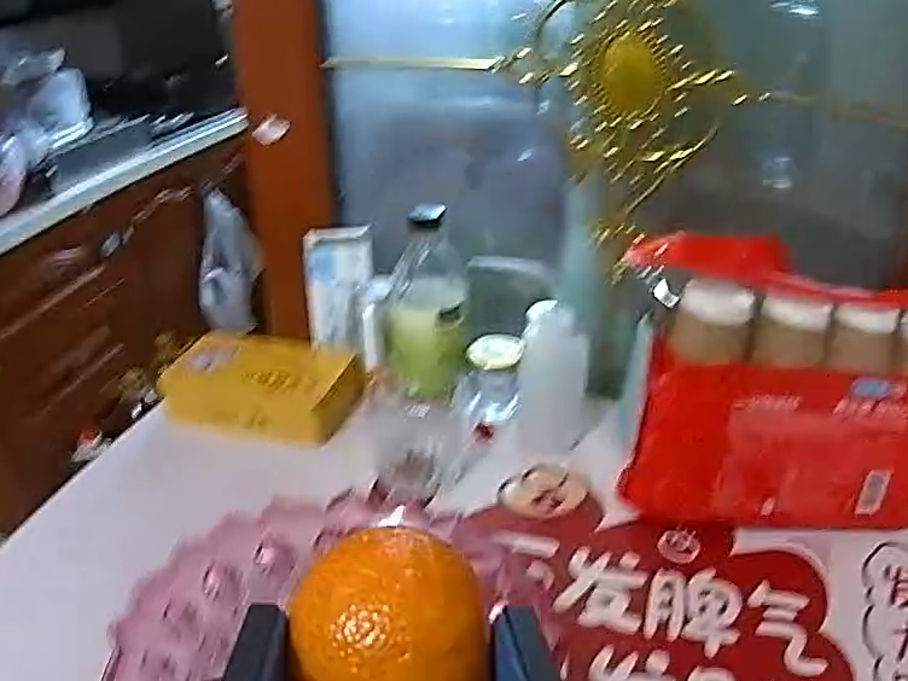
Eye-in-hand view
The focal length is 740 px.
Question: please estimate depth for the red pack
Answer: 526 millimeters.

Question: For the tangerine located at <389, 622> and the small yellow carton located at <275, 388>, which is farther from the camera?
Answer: The small yellow carton.

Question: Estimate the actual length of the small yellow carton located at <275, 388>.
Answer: 197 millimeters.

